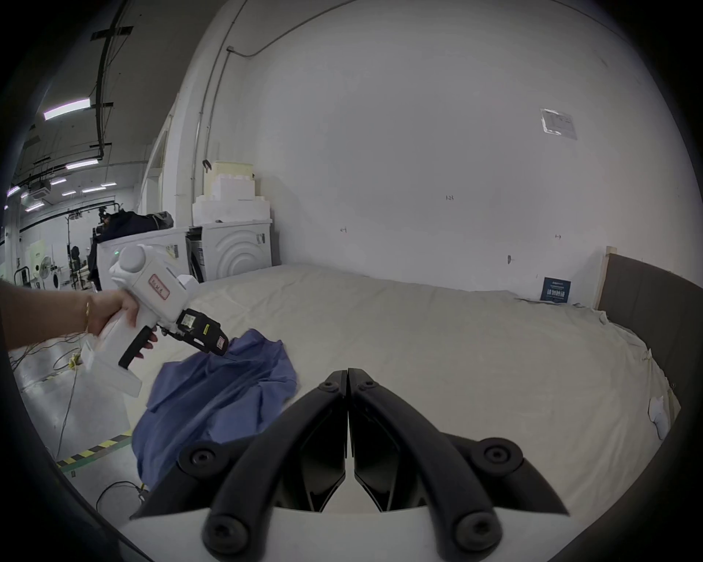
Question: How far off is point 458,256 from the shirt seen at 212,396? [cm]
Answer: Around 111.4 centimeters, point to point.

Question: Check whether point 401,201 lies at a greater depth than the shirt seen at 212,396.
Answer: Yes

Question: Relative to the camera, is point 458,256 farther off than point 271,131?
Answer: No

